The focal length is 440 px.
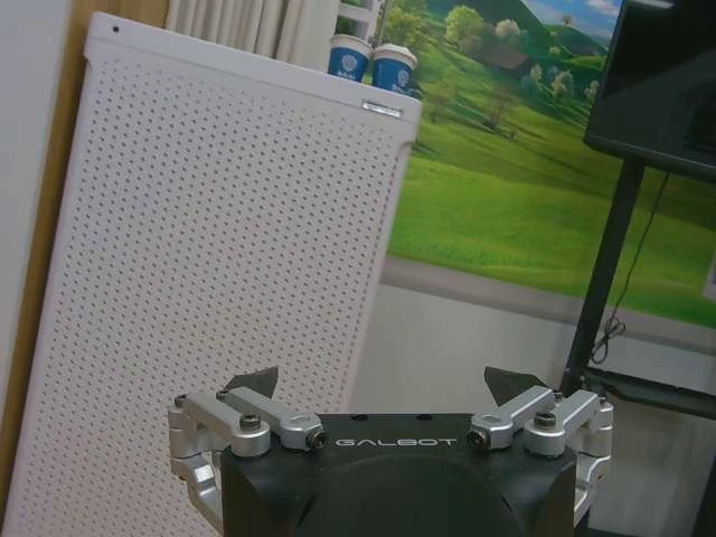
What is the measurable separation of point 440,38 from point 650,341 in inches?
43.40

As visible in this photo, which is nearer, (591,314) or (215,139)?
(215,139)

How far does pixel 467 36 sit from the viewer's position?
3.954 ft

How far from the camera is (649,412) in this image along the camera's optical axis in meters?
1.368

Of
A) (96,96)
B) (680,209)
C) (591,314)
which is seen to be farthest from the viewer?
(680,209)

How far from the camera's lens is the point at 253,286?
0.752m

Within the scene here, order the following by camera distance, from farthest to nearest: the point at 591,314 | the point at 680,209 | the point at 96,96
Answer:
the point at 680,209
the point at 591,314
the point at 96,96

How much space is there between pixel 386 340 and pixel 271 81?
792 mm

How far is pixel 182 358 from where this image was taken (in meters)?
0.754

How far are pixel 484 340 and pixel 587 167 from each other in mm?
587

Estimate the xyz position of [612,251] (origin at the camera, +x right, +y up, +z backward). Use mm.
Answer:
(677, 60, -1174)

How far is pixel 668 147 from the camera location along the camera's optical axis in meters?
1.035

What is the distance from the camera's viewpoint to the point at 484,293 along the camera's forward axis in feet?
4.226

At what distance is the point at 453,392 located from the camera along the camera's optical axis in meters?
1.315

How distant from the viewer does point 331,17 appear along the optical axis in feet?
3.581

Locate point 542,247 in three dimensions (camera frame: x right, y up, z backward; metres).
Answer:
(0.533, 0.076, -1.287)

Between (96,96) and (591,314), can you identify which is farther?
(591,314)

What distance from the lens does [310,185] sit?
741 mm

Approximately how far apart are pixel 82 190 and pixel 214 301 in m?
0.275

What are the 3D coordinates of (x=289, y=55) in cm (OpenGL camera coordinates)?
(-16.9, 52.0, -104.2)

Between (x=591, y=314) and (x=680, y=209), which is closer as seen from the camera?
(x=591, y=314)

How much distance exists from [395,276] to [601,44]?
0.880 metres

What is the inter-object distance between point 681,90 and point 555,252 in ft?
1.606
